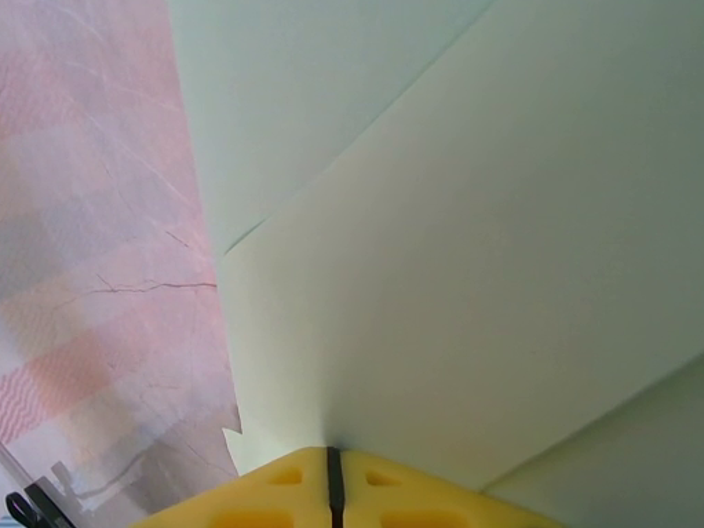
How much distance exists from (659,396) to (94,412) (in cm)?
20.2

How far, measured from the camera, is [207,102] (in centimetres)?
7.5

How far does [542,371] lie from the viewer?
0.189 feet

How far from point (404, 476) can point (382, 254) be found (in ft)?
0.11

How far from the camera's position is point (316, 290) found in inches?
3.05

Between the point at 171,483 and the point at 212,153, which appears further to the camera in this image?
the point at 171,483

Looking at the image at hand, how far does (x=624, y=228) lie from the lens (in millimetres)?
46

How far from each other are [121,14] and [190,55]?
1.6 centimetres

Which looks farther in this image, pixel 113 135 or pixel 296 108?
pixel 113 135

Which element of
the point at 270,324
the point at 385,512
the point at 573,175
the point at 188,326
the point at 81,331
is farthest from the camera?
the point at 81,331

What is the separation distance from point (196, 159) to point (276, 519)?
0.05 m

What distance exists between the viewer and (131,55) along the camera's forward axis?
0.08 m

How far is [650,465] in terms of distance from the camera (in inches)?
2.12

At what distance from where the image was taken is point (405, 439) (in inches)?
3.08

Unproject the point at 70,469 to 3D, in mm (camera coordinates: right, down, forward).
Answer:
(-161, 118, 300)

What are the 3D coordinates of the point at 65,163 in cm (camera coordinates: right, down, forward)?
(-6.4, -2.2, 11.7)

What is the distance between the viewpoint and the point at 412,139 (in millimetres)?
56

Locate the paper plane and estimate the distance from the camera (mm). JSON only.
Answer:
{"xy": [475, 214], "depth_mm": 55}
